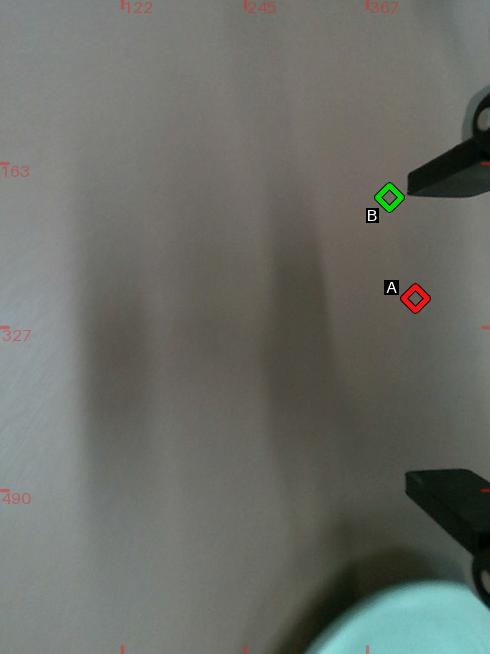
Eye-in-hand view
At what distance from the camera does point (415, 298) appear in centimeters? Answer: 29.3 cm
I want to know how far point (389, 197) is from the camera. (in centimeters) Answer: 29.3 cm
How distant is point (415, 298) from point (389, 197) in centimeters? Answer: 6.6 cm
